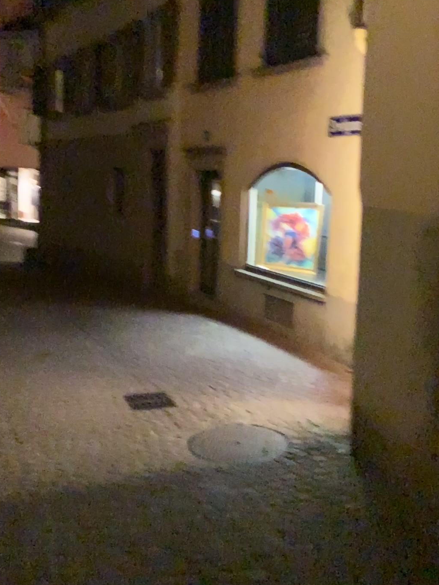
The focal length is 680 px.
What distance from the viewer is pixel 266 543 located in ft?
11.4

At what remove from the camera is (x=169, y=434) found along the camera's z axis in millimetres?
4942

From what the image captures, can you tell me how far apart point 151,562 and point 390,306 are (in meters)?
2.00

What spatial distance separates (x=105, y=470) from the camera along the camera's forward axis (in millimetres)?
4302

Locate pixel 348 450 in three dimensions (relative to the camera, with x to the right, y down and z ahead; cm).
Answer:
(86, 105, 467)

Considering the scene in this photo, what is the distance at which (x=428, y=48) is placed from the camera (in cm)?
366

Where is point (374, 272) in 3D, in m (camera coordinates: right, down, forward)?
(0.98, -0.13, 4.33)

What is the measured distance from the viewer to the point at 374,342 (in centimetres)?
436

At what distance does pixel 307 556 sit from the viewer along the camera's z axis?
3353mm

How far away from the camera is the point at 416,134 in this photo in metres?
3.82

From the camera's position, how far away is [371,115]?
430 centimetres

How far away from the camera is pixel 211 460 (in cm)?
451

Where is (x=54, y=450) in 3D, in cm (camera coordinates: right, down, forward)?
(-109, 105, 457)

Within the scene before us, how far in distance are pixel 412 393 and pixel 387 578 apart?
1106 millimetres
